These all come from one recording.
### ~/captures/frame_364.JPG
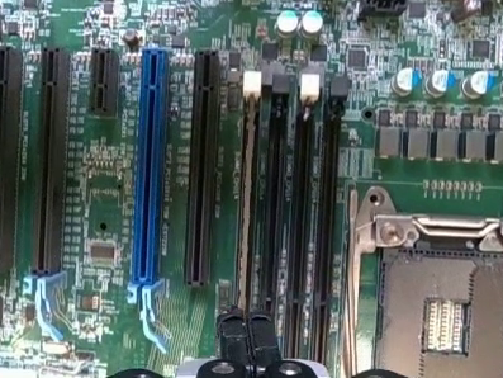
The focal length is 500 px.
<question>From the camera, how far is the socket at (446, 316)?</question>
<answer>About 196 mm.</answer>
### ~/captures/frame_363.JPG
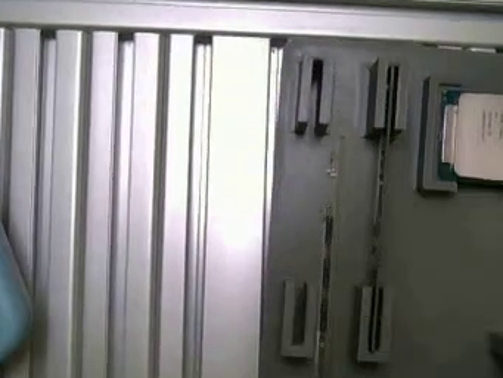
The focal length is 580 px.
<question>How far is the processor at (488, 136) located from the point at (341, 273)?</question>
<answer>About 98 mm.</answer>
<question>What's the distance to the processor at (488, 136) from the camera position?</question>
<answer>About 283 mm.</answer>
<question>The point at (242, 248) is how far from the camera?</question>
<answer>About 298 mm.</answer>
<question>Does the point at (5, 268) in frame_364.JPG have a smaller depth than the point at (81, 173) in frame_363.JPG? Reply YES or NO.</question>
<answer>YES.</answer>
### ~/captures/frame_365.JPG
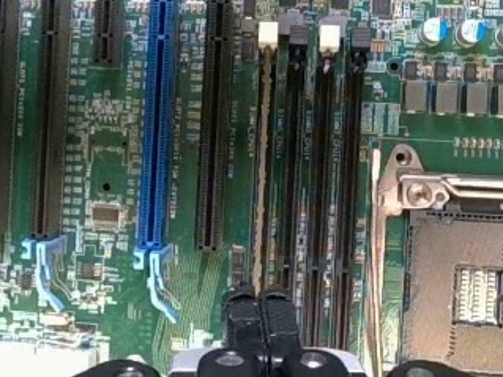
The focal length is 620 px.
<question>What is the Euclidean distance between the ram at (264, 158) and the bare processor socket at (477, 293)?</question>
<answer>About 88 mm.</answer>
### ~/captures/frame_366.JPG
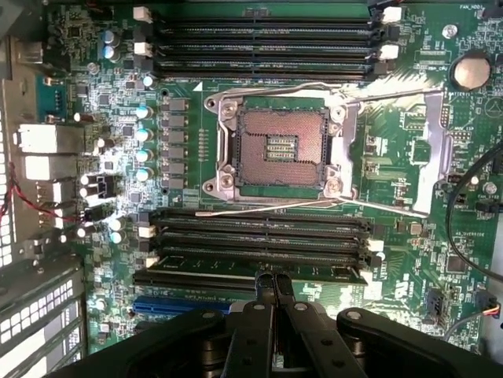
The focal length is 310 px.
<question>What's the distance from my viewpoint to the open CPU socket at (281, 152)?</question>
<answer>About 203 mm.</answer>
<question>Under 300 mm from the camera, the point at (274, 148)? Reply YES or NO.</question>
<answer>YES.</answer>
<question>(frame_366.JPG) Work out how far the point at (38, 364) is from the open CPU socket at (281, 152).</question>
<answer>About 203 mm.</answer>
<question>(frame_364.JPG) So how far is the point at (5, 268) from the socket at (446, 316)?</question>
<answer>About 173 mm.</answer>
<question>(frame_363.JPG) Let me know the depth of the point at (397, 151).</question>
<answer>About 296 mm.</answer>
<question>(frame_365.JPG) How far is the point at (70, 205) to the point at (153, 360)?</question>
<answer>About 65 mm.</answer>
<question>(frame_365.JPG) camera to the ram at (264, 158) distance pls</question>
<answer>About 223 mm.</answer>
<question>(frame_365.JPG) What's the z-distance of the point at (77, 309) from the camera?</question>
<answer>About 233 mm.</answer>
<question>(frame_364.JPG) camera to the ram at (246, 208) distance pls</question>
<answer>About 194 mm.</answer>
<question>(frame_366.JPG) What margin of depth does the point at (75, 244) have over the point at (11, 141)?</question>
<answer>About 43 mm.</answer>
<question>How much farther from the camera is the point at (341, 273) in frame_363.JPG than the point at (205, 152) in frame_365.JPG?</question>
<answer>66 mm.</answer>
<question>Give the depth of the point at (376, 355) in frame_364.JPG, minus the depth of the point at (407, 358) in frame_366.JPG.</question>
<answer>111 mm.</answer>
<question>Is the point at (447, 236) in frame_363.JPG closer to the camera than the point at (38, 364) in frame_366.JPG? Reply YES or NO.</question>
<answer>NO.</answer>
